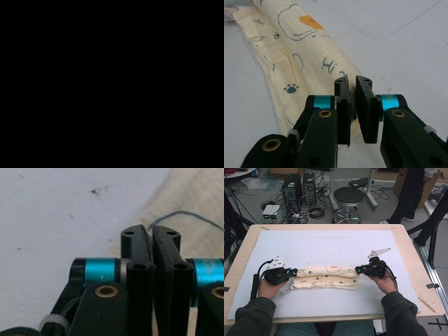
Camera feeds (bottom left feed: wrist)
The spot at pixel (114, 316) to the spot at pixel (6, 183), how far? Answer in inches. 6.6 in
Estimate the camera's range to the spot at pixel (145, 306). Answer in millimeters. 81 mm
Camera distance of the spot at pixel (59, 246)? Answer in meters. 0.168 m
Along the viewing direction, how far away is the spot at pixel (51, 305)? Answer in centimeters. 14.7 cm
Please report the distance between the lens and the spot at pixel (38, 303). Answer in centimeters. 14.7 cm
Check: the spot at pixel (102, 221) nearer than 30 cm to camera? yes
